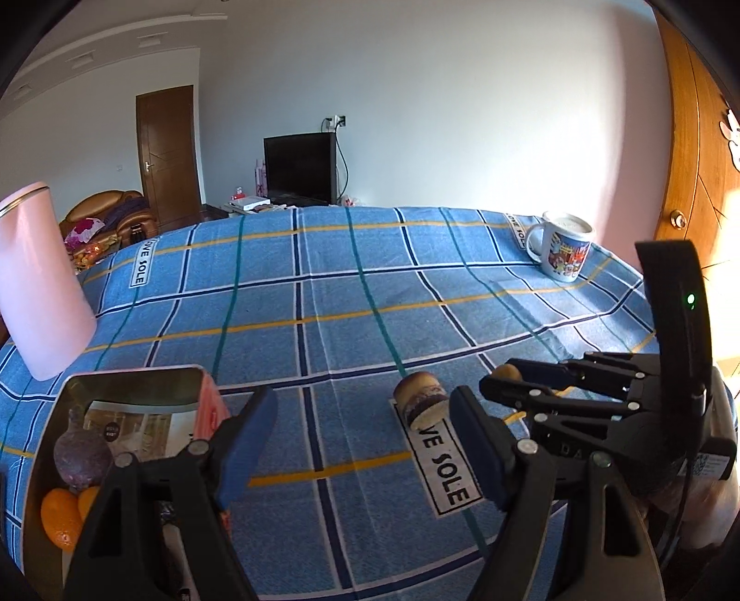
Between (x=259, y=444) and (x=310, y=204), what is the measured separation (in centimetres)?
175.1

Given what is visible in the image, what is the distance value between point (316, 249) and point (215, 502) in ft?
1.089

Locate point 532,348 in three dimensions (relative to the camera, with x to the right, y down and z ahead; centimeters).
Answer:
(16.9, 3.2, 24.4)

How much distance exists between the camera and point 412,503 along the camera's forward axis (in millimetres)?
137

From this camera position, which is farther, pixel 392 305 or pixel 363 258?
pixel 363 258

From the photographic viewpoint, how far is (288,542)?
0.373 feet

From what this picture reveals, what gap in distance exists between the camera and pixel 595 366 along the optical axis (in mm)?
137

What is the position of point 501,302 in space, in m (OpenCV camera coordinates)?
(0.167, -0.017, 0.311)

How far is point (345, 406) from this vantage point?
19.5cm

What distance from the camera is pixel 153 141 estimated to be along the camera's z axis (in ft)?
8.240

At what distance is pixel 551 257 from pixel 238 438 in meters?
0.474

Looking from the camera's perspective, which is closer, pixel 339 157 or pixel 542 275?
pixel 542 275

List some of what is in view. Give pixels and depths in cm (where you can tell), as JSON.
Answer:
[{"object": "dark purple fruit", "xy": [82, 455]}, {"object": "printed mug", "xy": [561, 244], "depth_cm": 34.6}, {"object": "pink kettle", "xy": [41, 287]}, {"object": "pink tin", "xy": [211, 407], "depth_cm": 14.7}]

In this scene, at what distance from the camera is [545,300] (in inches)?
12.77

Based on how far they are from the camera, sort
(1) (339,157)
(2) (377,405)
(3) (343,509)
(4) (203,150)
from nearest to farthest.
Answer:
(3) (343,509) → (2) (377,405) → (1) (339,157) → (4) (203,150)

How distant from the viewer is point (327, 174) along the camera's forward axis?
57.04 inches

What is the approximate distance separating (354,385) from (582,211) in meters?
1.152

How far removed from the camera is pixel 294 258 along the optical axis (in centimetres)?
34.9
